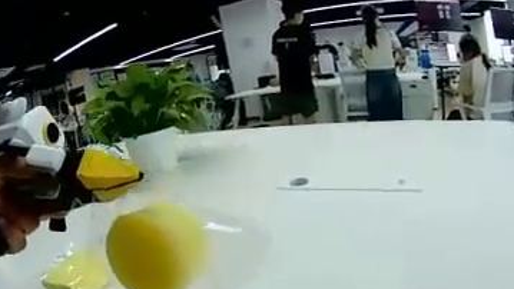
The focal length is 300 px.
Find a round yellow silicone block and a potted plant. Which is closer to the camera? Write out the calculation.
Round yellow silicone block: at (156, 242), depth: about 18.8 cm
Potted plant: at (141, 99), depth: about 74.0 cm
Comparison: 18.8 < 74.0
Closer: round yellow silicone block
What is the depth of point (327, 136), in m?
0.916
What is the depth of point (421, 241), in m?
0.333
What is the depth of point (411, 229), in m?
0.363
